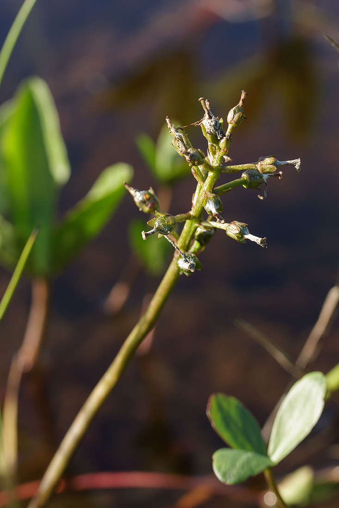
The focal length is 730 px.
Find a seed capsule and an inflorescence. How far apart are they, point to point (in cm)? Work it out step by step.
Seed capsule: at (211, 124), depth ≈ 18.8 cm
Inflorescence: at (208, 188), depth ≈ 19.6 cm
Gap across the image ≈ 1.6 cm
Depth gap = 19.6 − 18.8 = 0.8 cm
Distance = √(gap across the image² + depth gap²) = √(1.6² + 0.8²) = 1.8 cm
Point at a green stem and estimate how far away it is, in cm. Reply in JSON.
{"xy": [238, 167], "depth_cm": 19.1}
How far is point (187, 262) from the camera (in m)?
0.20
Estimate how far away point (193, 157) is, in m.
0.19
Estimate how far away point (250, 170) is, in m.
0.20
